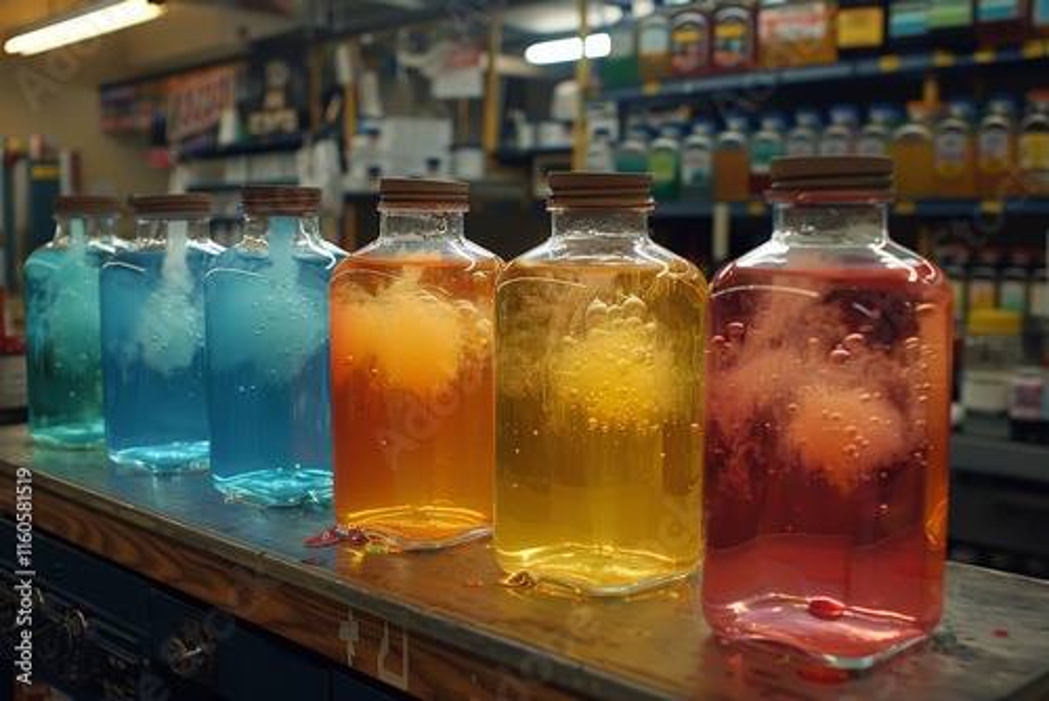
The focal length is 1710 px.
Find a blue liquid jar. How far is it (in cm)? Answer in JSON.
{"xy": [273, 351], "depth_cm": 95.2}
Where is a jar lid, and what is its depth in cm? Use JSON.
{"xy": [831, 173], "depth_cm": 71.1}
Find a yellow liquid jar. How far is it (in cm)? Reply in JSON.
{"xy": [598, 395], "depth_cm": 78.8}
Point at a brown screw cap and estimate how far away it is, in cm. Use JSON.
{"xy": [598, 189], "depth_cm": 78.4}
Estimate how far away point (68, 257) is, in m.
1.14
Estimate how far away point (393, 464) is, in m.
0.88
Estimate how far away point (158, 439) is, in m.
1.06
